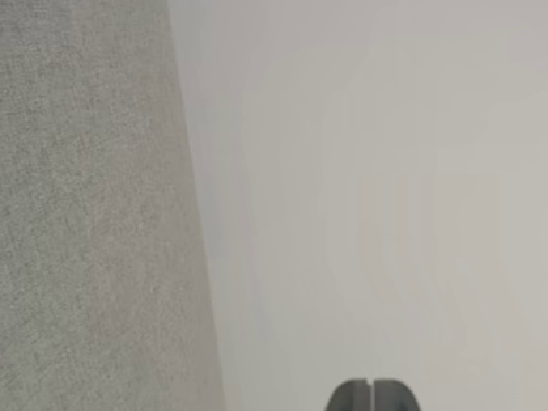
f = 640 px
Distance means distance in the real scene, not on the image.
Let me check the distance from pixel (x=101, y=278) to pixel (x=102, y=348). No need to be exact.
0.03 m
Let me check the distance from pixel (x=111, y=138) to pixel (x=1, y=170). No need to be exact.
0.08 m
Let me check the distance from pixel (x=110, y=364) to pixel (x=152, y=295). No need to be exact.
0.06 m
